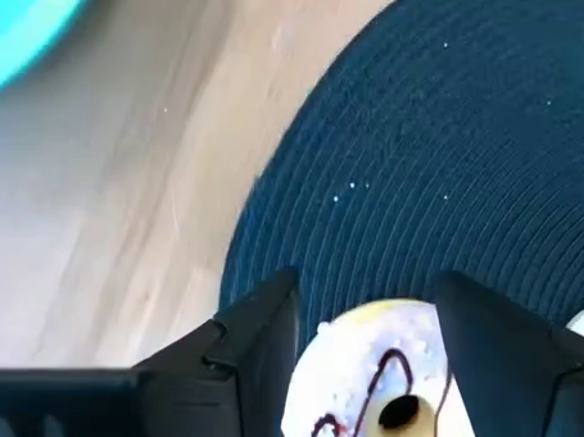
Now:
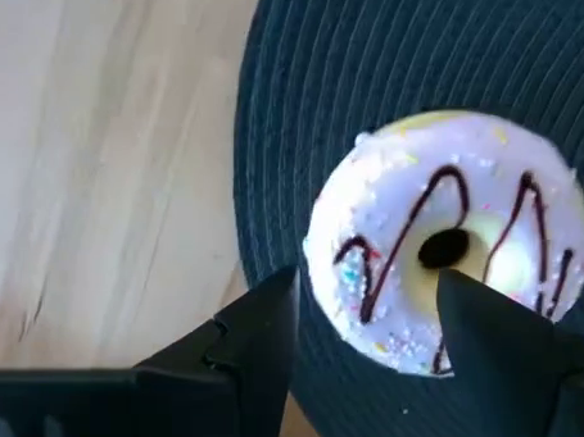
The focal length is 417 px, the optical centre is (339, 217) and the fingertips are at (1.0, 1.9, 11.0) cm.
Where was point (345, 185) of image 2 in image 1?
[314, 367]
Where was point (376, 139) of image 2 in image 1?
[334, 326]
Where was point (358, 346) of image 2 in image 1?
out of view
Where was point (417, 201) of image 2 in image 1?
[372, 379]
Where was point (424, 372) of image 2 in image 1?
out of view
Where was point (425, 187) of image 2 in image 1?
[377, 368]
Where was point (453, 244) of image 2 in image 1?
[407, 405]
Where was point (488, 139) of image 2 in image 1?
[419, 324]
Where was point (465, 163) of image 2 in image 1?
[404, 345]
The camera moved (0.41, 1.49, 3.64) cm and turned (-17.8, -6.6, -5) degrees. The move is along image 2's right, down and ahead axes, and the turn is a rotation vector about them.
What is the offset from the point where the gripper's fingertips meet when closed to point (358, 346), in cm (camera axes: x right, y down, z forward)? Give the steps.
In image 1: out of view, so can't triangulate
Depth by eye ≈ 12.0 cm
Right of the camera = (x - centre x) × depth / focal length = (358 - 339) × 12.0 / 417 = 0.5 cm
Down from the camera = (y - centre y) × depth / focal length = (346 - 217) × 12.0 / 417 = 3.7 cm
From the fingertips = (right, down, depth) - fingertips = (0.5, 3.7, 12.0) - (1.0, 1.9, 11.0) = (-0.5, 1.8, 1.0) cm
Would the fingertips close on that exact spot? no
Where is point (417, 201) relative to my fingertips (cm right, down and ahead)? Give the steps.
In image 1: (372, 379)
Lens distortion: small
Corrected for the turn = (372, 379) rotated by (17.8, 6.6, 5) degrees = (409, 247)
Shift in y = 247 - 201 = 46 px
Pixels from centre = 247 - 217 = 30 px
Depth = (focal length × move down - pixels from centre × move ahead) / shift = (417 × 1.49 - 30 × 3.64) / 46 = (621.33 - 109.2) / 46 = 512.13 / 46 = 11.1 cm
Right of the camera = (x - centre x) × depth / focal length = (417 - 339) × 11.1 / 417 = 2.1 cm
Down from the camera = (y - centre y) × depth / focal length = (201 - 217) × 11.1 / 417 = -0.4 cm
From the fingertips = (right, down, depth) - fingertips = (2.1, -0.4, 11.1) - (1.0, 1.9, 11.0) = (1.1, -2.3, 0.1) cm
Would the fingertips close on that exact spot? no
